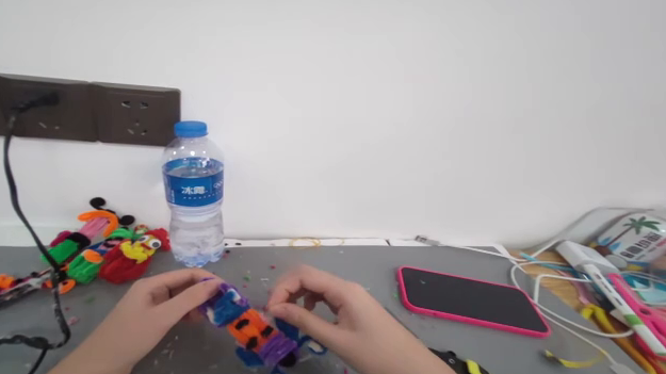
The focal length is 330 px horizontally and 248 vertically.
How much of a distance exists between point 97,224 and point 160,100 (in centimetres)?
23.0

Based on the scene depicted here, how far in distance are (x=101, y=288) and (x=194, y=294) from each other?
0.167 meters

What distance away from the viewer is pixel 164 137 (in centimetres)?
31.8

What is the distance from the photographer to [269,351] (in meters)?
0.254

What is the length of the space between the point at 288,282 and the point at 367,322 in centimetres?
6.7

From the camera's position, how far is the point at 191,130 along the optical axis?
0.296 metres

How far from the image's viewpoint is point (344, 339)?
25.4 cm

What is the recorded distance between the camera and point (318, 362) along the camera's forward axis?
32.8 centimetres

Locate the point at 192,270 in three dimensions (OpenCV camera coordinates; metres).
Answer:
(-0.124, 0.097, 0.283)

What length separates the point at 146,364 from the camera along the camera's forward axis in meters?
0.282

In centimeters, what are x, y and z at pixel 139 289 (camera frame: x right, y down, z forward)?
(-15.8, 11.1, 25.6)

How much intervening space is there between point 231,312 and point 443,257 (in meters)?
0.348

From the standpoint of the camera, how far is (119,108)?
0.918ft

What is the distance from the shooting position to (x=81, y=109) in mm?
273

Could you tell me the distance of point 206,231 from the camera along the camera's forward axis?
36.5 cm

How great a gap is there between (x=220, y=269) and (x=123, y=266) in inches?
4.32

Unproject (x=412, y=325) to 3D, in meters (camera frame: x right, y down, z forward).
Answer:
(0.076, 0.191, 0.397)
